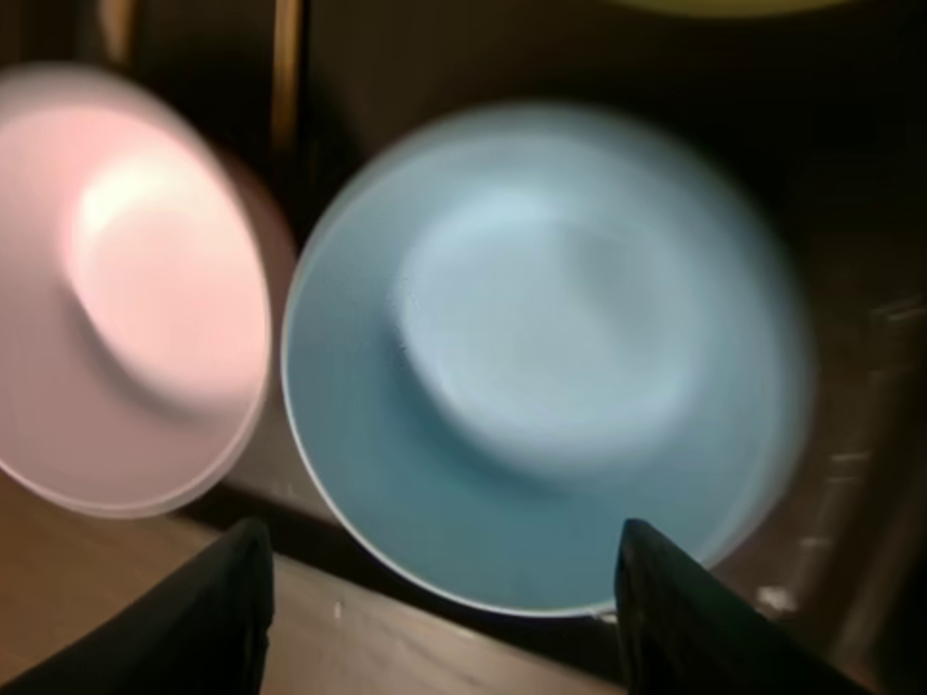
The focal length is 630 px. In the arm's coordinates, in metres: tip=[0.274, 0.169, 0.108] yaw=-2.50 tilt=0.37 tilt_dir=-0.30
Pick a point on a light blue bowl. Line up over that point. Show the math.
Light blue bowl: at (547, 358)
Spot straight below the gripper: (515, 409)
Offset right in the picture ≈ 0.009 m
Offset up in the picture ≈ 0.017 m
Picture right, in the arm's axes = (cos(yaw), sin(yaw)) = (cos(-2.50), sin(-2.50)) = (-0.801, -0.598)
Picture up, in the arm's axes = (-sin(yaw), cos(yaw)) = (0.598, -0.801)
Move = offset right × picture right + offset up × picture up = 0.009 × (-0.801, -0.598) + 0.017 × (0.598, -0.801) = (0.003, -0.019) m
Goal = tip + move = (0.274, 0.169) + (0.003, -0.019) = (0.277, 0.150) m
Distance to move = √(0.003² + (-0.019)²) = 0.019 m
Lined up before moving (within 0.02 m)? 0.019 < 0.02, so yes
